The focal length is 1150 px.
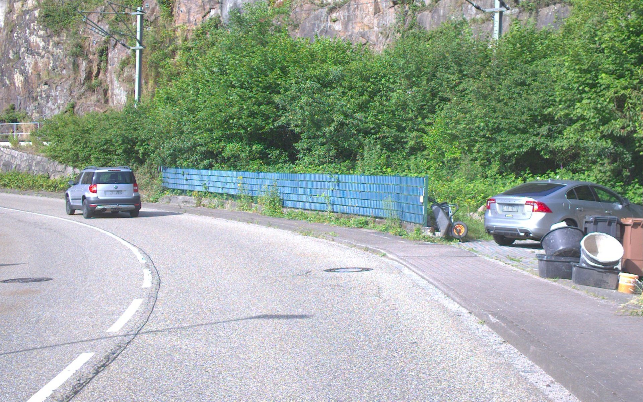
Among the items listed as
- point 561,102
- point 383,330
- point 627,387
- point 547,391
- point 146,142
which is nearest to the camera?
point 627,387

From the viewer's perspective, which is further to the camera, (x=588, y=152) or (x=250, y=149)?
(x=250, y=149)

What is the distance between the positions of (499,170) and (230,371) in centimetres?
2581

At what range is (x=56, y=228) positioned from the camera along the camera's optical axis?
3197 centimetres

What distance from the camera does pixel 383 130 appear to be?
1478 inches

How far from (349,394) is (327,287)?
24.6 ft

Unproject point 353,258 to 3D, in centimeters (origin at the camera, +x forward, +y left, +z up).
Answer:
(2079, -62, -110)

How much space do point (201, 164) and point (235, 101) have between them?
3.58 meters

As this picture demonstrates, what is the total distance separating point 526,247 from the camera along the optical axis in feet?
78.3

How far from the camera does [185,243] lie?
24771mm

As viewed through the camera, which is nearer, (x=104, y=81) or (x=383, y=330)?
(x=383, y=330)

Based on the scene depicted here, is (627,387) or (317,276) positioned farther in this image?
(317,276)

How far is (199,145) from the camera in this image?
43.9m

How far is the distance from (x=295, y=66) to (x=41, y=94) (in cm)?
3304

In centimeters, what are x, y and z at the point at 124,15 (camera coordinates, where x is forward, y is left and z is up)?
(6694, 1135, 1052)

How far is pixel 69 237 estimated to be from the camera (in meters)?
28.2

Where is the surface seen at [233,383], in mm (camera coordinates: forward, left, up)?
(8653, 651, -1399)

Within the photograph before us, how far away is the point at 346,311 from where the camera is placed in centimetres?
1311

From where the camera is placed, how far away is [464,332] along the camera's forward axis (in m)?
11.3

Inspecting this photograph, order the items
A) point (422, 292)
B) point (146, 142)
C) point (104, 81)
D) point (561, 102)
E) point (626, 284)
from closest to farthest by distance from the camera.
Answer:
1. point (422, 292)
2. point (626, 284)
3. point (561, 102)
4. point (146, 142)
5. point (104, 81)

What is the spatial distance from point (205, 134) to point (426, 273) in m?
26.5

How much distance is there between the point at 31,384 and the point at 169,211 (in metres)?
30.8

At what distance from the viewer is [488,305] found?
44.3ft
